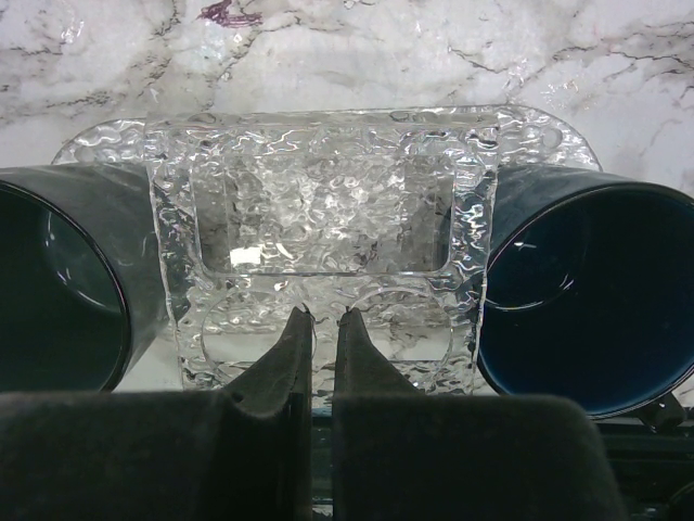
<question>Given 11cm, is point (426, 49) nearer the camera than that?</question>
<answer>no</answer>
<question>Given 10cm, is point (135, 22) nearer the camera than that?</question>
<answer>no</answer>
<question>Given 10cm, is point (509, 109) nearer the camera than that?</question>
<answer>no</answer>
<question>Given 30cm, is point (396, 34) nearer the camera than that?</question>
<answer>yes</answer>
<question>Given 30cm, is point (318, 301) nearer the camera than that?</question>
<answer>yes</answer>
<question>Given 10cm, is point (622, 123) nearer the camera than that?</question>
<answer>no</answer>
<question>Range to point (13, 266) in centimetres?</question>
<answer>18.9cm</answer>
<question>how far away is point (509, 109) from point (13, 266)
(in centimetres)</question>
<answer>24.2cm</answer>
